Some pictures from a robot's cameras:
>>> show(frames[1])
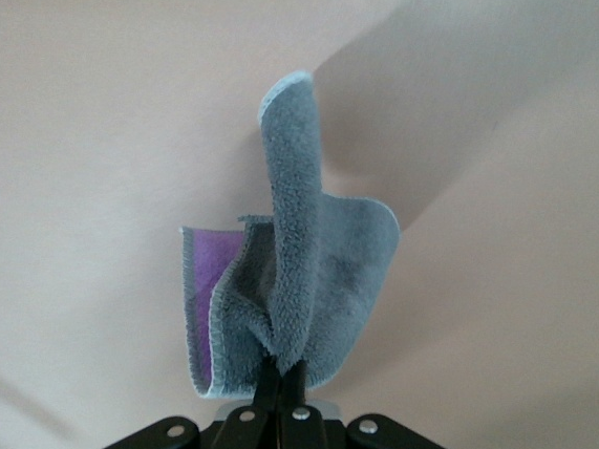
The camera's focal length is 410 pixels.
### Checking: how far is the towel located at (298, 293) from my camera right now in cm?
Approx. 15.1 centimetres.

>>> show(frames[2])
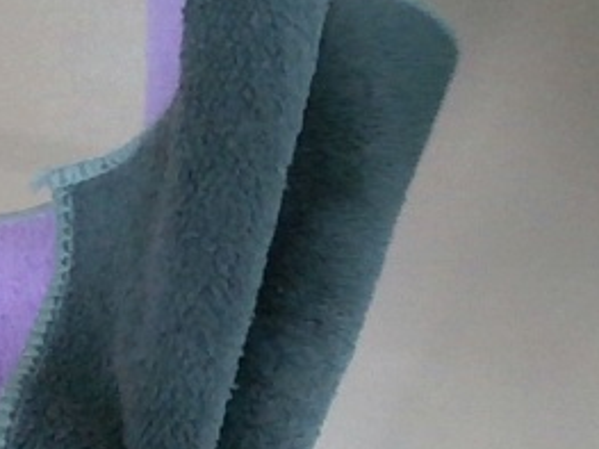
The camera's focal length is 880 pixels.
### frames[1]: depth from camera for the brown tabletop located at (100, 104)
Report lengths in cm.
Approx. 32.7 centimetres.

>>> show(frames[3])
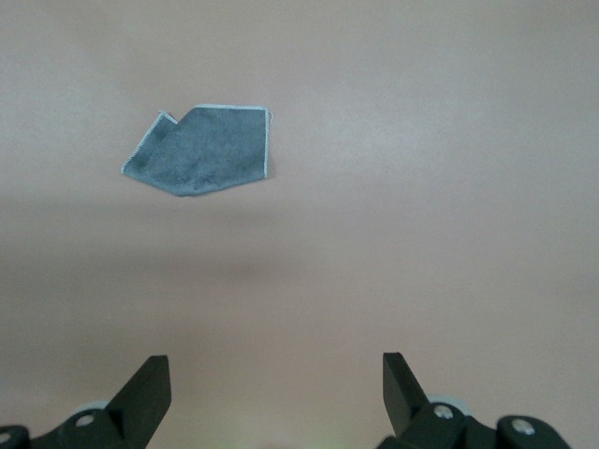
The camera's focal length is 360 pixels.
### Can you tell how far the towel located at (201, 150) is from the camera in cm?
Approx. 59.2 centimetres.

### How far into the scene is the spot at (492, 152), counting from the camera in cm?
Approx. 59.9 centimetres.

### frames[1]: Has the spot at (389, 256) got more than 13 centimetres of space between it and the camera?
Yes.

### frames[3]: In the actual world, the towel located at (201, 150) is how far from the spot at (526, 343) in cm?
Approx. 66.6 centimetres.

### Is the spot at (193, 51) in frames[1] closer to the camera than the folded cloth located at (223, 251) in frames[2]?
No.

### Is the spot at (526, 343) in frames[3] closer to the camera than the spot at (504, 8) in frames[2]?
No.

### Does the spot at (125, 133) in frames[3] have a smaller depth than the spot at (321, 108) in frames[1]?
No.

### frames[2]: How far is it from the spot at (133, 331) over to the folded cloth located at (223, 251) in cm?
Approx. 2.2 centimetres.

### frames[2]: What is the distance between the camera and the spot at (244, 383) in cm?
Approx. 16.5 centimetres.

